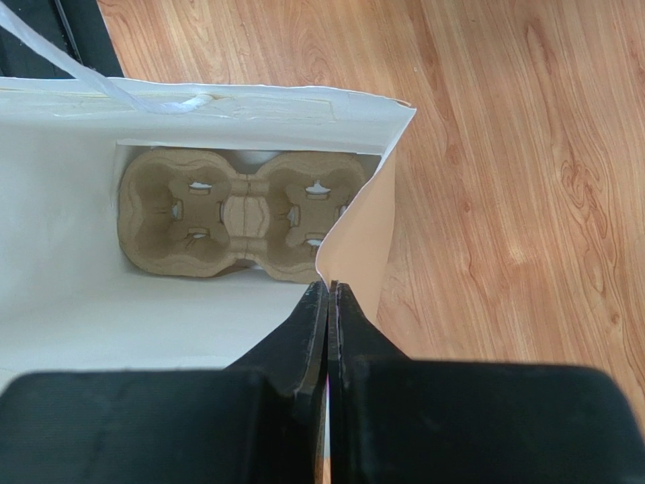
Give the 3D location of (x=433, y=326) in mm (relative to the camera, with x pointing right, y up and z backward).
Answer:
(107, -81, -417)

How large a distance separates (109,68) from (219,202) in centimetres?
16.1

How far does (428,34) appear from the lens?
38.0 cm

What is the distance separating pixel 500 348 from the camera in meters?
0.418

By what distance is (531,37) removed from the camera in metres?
0.378

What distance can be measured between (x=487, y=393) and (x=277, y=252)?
348 millimetres

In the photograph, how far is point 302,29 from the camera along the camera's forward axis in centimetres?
38.2

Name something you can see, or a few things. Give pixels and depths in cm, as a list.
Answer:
- pulp cup carrier [241, 212]: 36.8 cm

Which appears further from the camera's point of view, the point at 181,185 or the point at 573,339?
the point at 573,339

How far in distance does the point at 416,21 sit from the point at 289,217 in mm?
206

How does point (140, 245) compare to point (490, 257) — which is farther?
point (490, 257)

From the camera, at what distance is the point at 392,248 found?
0.408m

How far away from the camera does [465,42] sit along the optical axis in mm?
380

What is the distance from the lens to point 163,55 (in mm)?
388

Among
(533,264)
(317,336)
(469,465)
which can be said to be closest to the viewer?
(469,465)

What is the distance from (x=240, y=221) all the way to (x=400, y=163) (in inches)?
6.04

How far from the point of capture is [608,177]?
394mm

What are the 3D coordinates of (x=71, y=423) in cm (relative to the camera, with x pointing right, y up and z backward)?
(-1.8, -1.3, -3.2)
